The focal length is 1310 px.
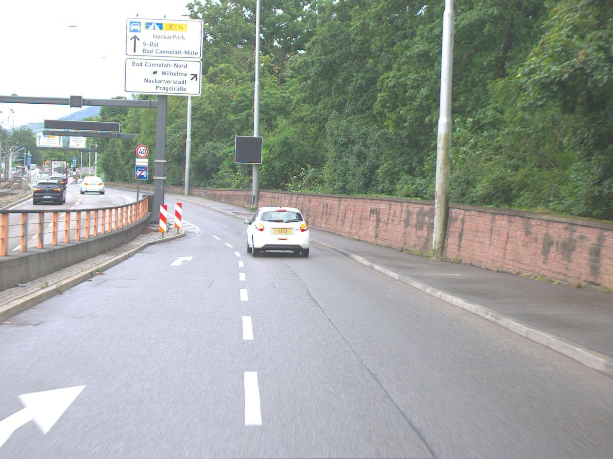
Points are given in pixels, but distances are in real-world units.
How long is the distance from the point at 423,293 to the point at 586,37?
217 inches

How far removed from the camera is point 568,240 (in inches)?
988

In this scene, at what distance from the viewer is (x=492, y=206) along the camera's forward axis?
111 ft

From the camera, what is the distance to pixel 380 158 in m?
54.0

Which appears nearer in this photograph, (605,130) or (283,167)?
(605,130)

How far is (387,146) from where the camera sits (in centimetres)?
5552

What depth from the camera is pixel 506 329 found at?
16496mm

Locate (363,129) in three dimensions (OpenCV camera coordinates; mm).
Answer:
(2499, -4403, 58136)

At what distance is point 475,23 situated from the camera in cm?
4346

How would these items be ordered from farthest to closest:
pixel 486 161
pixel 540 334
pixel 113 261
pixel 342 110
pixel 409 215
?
1. pixel 342 110
2. pixel 409 215
3. pixel 486 161
4. pixel 113 261
5. pixel 540 334

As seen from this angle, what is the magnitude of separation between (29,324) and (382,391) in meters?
6.86

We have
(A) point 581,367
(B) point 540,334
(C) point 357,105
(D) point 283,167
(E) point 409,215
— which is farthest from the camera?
(D) point 283,167

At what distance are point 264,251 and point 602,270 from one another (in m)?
16.5

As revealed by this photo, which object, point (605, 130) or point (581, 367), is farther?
point (605, 130)

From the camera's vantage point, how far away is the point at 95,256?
3152 cm

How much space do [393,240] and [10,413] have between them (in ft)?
116

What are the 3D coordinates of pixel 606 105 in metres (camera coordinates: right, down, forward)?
(6.23, -2.56, 27.20)

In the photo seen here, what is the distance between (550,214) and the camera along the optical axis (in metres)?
27.4

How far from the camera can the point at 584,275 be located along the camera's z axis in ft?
77.4

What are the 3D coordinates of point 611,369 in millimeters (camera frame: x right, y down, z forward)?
(2802, 1278, 12056)

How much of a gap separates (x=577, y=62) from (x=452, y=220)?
44.3 feet

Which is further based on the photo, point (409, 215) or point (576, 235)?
point (409, 215)

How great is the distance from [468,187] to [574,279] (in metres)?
14.3
